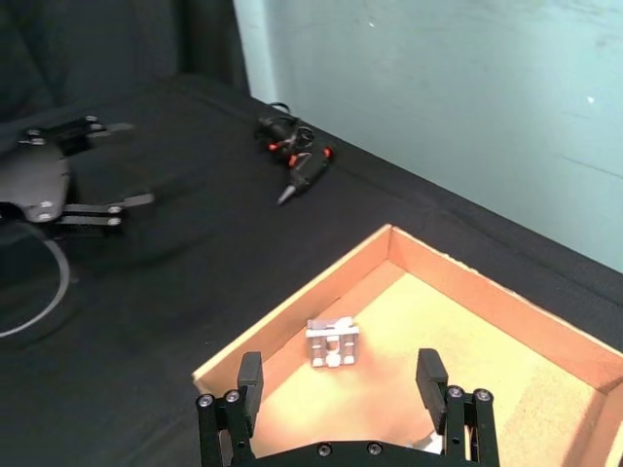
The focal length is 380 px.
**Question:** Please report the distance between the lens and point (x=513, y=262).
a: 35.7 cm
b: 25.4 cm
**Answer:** a

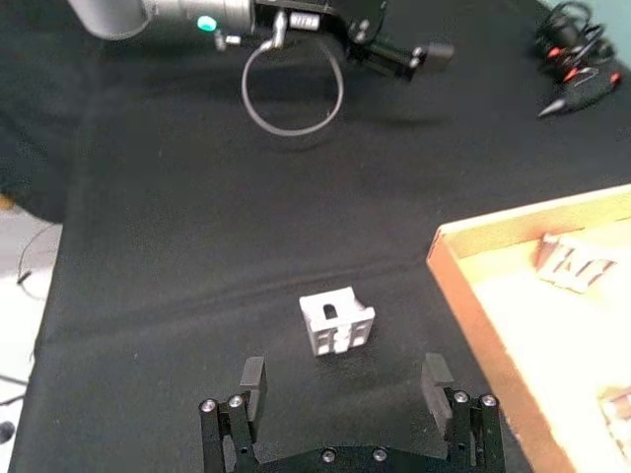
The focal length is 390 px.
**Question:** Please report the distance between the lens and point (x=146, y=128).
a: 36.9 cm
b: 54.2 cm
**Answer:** a

